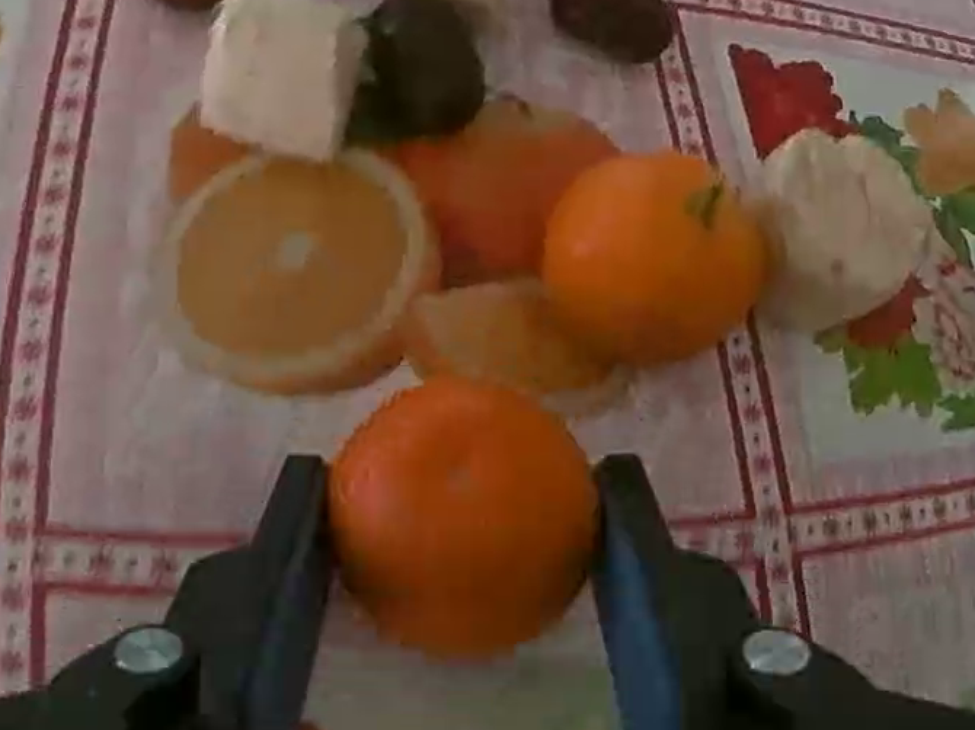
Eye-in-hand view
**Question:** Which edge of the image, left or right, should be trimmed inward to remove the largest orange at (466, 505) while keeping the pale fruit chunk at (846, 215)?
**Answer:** Left

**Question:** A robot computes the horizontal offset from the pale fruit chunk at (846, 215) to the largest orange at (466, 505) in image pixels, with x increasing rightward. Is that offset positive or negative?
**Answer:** Negative

